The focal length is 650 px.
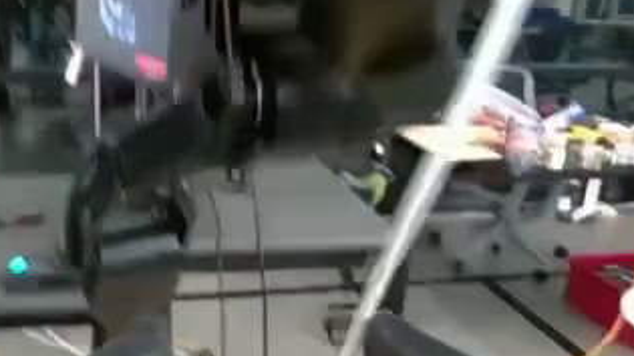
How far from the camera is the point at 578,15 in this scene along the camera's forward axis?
402.7 cm

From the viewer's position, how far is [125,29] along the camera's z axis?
42.65 inches

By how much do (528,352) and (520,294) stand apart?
1.832 feet

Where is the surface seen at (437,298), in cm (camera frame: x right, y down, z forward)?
(55.8, 57.6, 316.8)

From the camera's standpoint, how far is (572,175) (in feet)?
7.87

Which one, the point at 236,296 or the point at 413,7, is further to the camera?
the point at 236,296

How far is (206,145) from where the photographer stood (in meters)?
0.26

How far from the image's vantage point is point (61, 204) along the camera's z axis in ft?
3.97

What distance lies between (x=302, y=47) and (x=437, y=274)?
3.27 meters

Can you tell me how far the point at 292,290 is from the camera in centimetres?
303.9

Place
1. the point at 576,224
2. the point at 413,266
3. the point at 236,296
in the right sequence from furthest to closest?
the point at 576,224
the point at 413,266
the point at 236,296

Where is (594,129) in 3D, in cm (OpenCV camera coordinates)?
(96.3, -16.3, 249.3)

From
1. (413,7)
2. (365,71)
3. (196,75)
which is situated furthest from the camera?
(196,75)

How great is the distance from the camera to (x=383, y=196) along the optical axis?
326.0cm

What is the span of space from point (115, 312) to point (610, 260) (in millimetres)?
3169

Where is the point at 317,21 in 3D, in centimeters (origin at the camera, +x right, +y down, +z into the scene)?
(-0.1, -5.0, 21.5)

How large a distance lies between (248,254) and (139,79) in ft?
1.12

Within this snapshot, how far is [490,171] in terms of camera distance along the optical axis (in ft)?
7.55

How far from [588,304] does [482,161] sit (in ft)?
4.01

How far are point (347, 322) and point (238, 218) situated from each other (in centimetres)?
175.4

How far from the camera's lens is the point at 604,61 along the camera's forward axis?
4.12 m

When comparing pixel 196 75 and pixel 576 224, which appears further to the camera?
pixel 576 224
